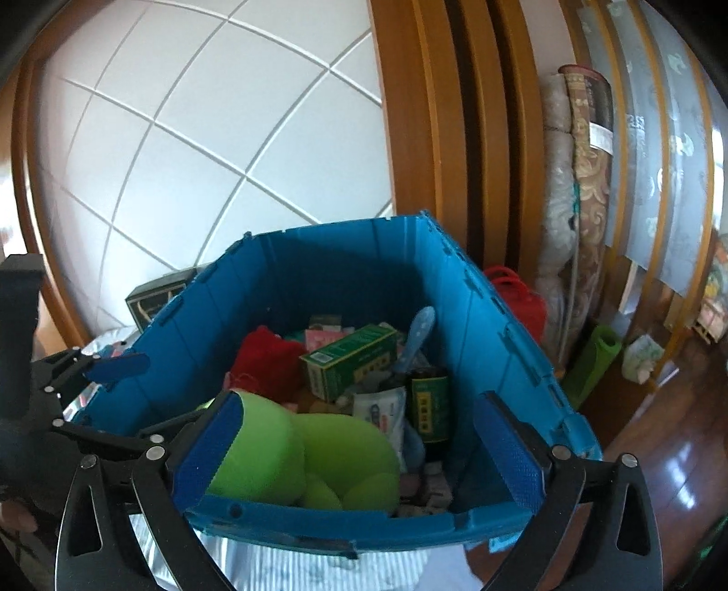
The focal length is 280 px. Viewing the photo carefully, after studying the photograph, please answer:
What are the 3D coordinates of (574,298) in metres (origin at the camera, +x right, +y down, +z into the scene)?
(0.827, -0.043, 0.843)

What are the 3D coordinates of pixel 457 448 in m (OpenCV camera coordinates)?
(0.121, 0.170, 0.299)

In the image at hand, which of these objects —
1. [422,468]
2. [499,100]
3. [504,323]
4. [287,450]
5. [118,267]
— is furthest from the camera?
[118,267]

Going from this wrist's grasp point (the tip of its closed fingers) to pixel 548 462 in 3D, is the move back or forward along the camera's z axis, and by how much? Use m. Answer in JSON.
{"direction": "back", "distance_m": 0.071}

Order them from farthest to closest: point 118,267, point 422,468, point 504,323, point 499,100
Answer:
point 118,267, point 499,100, point 422,468, point 504,323

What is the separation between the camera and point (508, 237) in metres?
0.784

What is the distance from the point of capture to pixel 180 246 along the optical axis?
31.87 inches

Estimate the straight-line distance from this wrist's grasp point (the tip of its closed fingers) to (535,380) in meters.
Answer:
0.120

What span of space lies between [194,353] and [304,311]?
342 millimetres

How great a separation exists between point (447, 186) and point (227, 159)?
645 mm

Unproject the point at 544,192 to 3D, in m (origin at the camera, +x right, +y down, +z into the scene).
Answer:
(0.579, -0.368, 0.678)

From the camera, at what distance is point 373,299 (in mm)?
644

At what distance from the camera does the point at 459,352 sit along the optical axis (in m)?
0.313

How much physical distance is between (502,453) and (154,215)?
41.95 inches

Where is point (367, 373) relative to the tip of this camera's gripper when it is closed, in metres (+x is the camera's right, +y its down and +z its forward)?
(0.012, 0.055, 0.268)

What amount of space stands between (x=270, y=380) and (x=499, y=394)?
269 millimetres

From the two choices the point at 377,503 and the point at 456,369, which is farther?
the point at 456,369

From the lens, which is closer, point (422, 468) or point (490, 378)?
point (490, 378)

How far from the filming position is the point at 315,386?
359 millimetres

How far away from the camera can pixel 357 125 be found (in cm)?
69.0

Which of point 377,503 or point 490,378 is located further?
point 490,378

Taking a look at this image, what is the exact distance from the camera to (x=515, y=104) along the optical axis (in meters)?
0.548

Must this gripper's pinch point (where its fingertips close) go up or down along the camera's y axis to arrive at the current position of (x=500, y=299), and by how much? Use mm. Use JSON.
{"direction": "up", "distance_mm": 46}

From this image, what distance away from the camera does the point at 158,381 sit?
261 millimetres

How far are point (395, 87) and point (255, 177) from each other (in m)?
0.477

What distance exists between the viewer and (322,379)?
0.345m

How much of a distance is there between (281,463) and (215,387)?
0.849 feet
